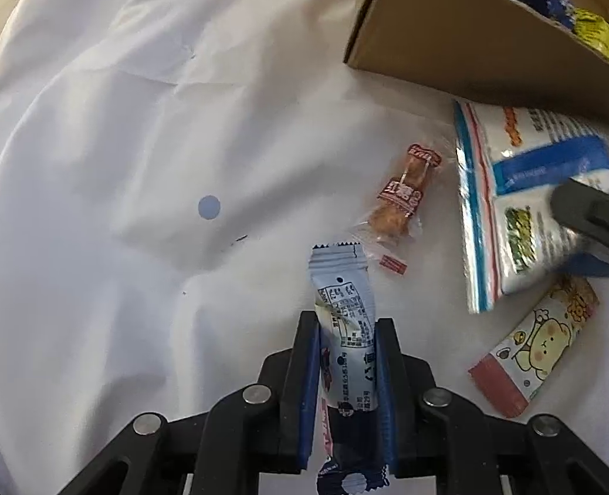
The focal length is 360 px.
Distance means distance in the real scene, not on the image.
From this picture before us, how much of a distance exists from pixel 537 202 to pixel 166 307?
16.5cm

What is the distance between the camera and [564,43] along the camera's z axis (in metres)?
0.090

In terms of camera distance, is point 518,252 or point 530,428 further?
point 518,252

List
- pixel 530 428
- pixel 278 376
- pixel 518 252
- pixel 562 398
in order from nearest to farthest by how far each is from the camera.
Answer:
pixel 530 428, pixel 278 376, pixel 518 252, pixel 562 398

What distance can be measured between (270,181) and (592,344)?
0.657ft

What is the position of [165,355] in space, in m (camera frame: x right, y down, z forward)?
(-0.061, 0.047, 0.145)

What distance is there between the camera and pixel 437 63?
0.475ft

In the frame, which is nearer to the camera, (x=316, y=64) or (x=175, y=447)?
(x=175, y=447)

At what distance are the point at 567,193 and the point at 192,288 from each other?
0.161 metres

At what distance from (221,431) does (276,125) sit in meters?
0.134

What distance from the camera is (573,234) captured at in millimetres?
115

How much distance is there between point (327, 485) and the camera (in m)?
0.102

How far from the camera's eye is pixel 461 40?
118mm

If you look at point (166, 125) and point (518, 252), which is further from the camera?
point (166, 125)

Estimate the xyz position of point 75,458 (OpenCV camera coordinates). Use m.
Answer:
(-0.116, 0.103, 0.129)

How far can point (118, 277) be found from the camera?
150mm

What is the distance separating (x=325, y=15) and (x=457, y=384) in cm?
20.8

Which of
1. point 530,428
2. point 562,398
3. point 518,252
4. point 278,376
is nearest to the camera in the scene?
point 530,428

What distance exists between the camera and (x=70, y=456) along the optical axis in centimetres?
12.9

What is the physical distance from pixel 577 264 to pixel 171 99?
211 mm

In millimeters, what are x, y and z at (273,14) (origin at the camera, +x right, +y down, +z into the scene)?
(-21, -129, 173)

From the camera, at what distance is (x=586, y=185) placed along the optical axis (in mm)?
106

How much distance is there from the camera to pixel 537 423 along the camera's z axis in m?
0.061
